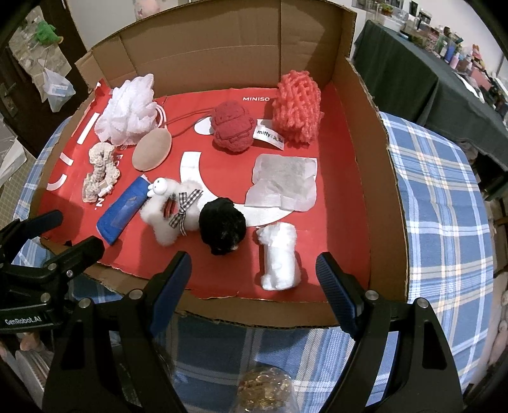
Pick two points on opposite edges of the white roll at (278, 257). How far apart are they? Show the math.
Actual span: about 4.6 cm
Edge pixels: (276, 223), (281, 290)
Apparent span = sqrt((281 - 276)^2 + (290 - 223)^2) = 67 px
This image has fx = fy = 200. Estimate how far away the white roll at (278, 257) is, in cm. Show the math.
Depth = focal length * actual span / apparent span = 200 * 4.6 / 67 = 13.7 cm
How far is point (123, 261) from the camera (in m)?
0.147
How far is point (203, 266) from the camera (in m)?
0.148
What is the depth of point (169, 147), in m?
0.189
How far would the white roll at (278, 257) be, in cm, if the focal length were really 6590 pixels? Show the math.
Depth = focal length * actual span / apparent span = 6590 * 4.6 / 67 = 452.4 cm
